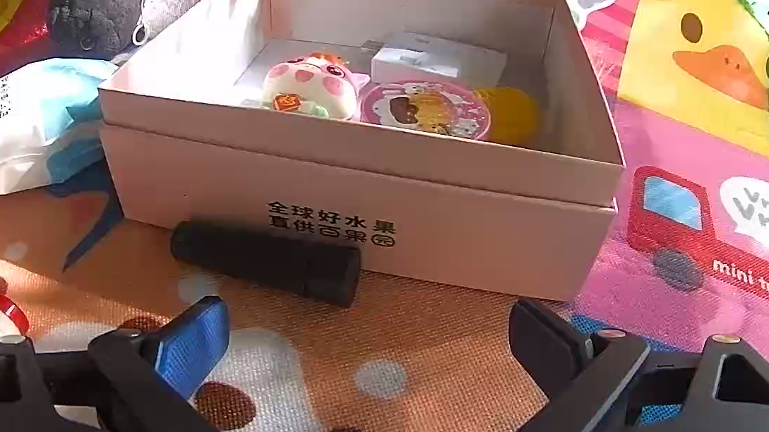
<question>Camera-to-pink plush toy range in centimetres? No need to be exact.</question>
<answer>26 centimetres</answer>
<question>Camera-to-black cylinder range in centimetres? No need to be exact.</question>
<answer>20 centimetres</answer>
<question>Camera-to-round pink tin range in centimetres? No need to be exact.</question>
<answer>22 centimetres</answer>
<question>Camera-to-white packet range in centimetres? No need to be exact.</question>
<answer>32 centimetres</answer>
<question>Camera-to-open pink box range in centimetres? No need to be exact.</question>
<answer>18 centimetres</answer>
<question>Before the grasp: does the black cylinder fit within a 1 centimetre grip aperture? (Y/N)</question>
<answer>N</answer>
